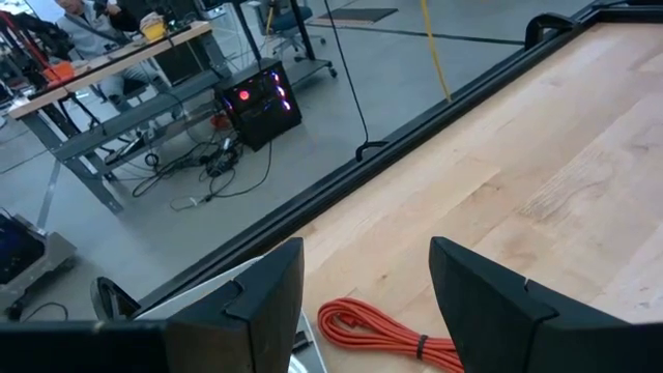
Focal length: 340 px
Let me know the depth of the spot at x=583, y=197. Roughly is fine. -> About 32 cm.
Let me know the depth of the spot at x=555, y=55. Roughly is fine. -> About 55 cm.
Let me know the depth of the spot at x=191, y=48. Roughly is fine. -> About 244 cm.
Let me know the depth of the spot at x=117, y=271. Roughly is fine. -> About 194 cm.
Let me know the depth of the spot at x=29, y=316. Roughly is fine. -> About 186 cm.
Let me know the depth of the spot at x=207, y=211. Roughly is fine. -> About 213 cm.
What's the as-the-crow-flies distance from the spot at x=29, y=316 to the spot at x=583, y=197? Roughly is fine. -> About 258 cm.
what depth is the spot at x=151, y=266 at
Roughly is fine. -> About 188 cm.
